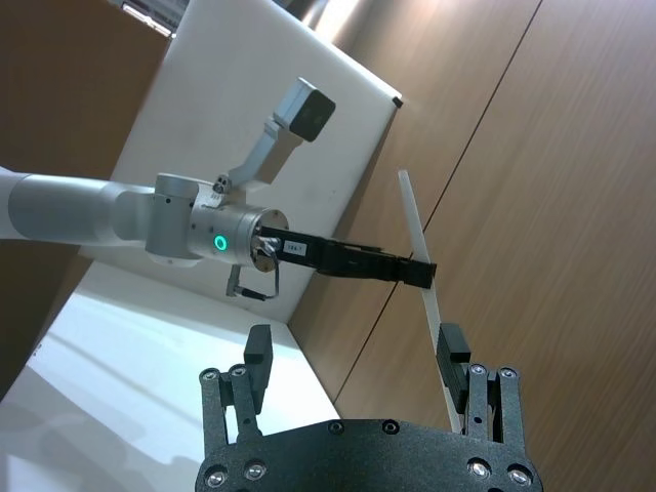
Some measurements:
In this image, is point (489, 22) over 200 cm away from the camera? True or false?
False
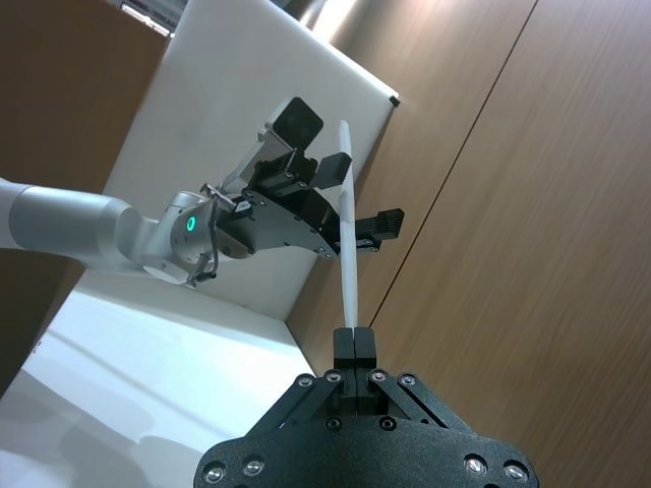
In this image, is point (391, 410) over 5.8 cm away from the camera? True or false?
True
